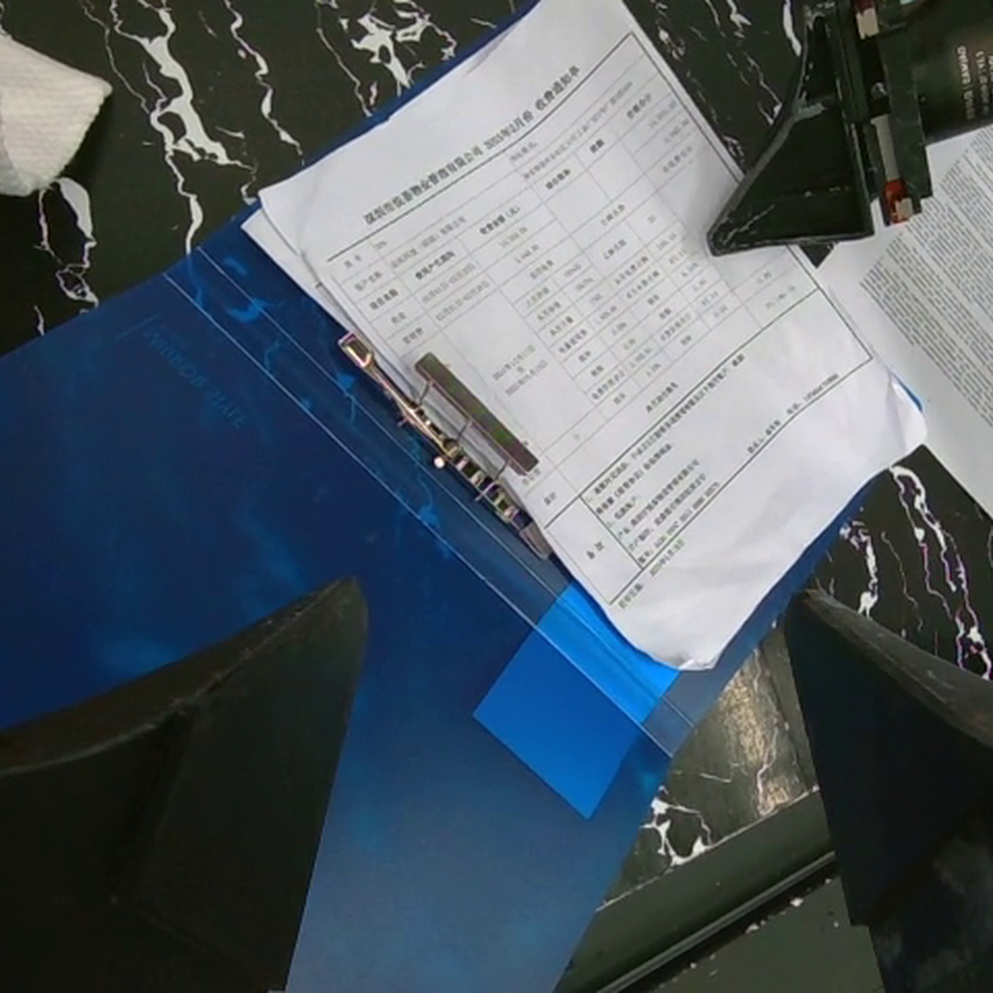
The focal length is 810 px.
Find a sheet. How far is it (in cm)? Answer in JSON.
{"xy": [512, 228], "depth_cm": 39.9}
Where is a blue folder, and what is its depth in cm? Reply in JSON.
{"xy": [181, 460], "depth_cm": 32.8}
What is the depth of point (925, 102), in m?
0.323
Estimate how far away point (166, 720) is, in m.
0.081
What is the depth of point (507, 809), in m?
0.346
